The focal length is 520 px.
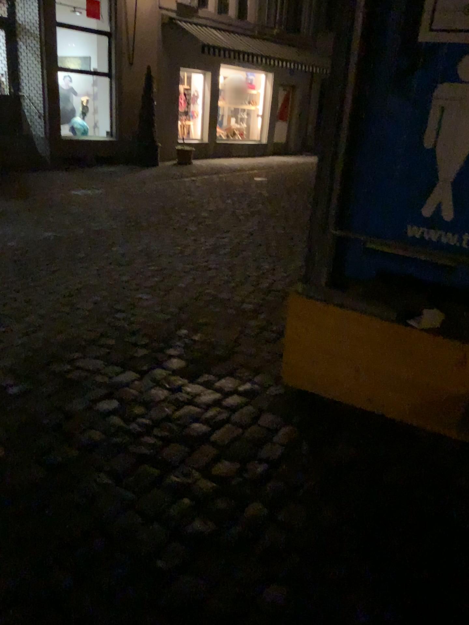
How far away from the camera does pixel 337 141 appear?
228 centimetres

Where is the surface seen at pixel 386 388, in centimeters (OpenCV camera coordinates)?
(69, 37, 234)

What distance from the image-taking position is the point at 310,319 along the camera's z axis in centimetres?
248

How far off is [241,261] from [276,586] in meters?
3.61

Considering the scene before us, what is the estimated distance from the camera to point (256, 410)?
8.26 ft

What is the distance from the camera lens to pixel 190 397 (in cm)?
263

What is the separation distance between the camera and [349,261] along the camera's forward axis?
2.46 meters

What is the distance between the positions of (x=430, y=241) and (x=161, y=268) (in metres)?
2.92

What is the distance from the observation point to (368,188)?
2.33 metres

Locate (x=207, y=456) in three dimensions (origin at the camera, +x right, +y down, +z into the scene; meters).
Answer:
(-0.11, 0.63, 2.17)

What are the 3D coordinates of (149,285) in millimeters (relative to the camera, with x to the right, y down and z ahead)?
(-700, -166, 4285)

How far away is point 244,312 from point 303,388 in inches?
47.0

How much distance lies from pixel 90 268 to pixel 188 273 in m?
0.90

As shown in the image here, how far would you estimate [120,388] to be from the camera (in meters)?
2.72

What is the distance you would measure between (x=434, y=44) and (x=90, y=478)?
2.18 meters

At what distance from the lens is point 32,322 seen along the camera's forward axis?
11.8 feet

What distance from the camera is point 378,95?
225 centimetres

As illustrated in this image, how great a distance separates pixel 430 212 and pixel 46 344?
92.6 inches
